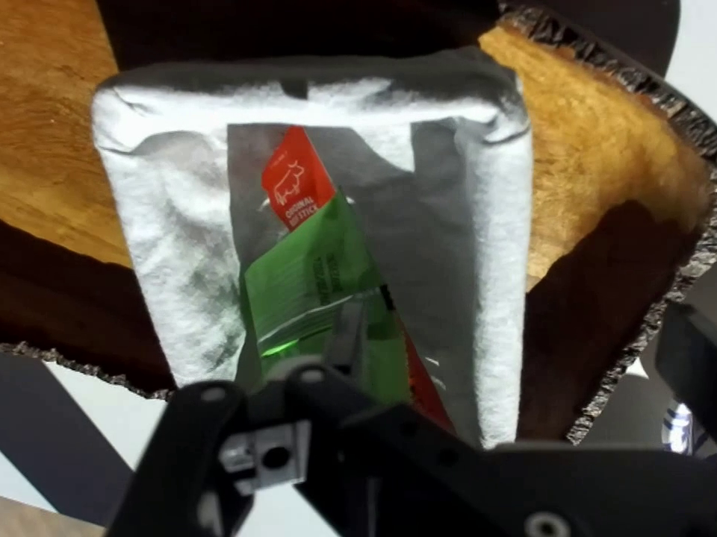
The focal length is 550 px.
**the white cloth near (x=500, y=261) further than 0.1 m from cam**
Yes.

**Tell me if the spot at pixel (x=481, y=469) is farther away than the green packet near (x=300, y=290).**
No.

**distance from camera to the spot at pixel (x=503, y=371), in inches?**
8.4 in.

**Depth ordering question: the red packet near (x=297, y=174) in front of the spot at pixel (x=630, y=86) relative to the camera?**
No.

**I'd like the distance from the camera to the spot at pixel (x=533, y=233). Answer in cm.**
27.5 cm.

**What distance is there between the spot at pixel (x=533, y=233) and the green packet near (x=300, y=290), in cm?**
12.9 cm.

